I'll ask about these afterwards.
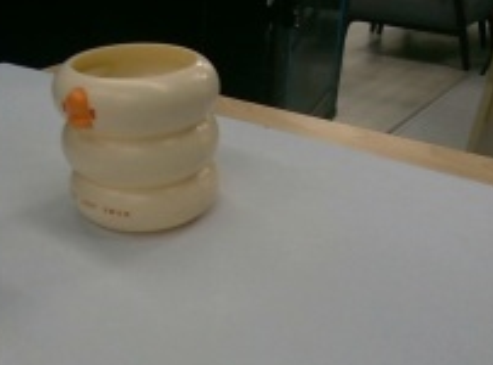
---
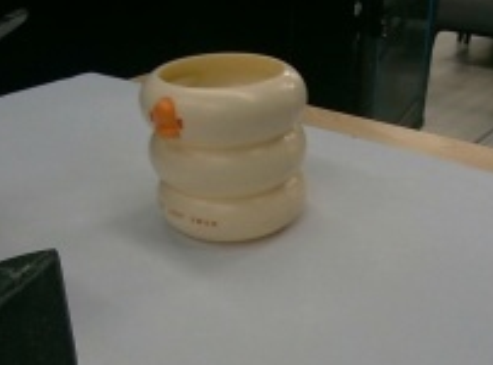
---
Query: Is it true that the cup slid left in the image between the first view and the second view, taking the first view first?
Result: no
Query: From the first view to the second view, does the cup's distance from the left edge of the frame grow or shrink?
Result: grow
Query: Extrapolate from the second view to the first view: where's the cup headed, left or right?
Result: left
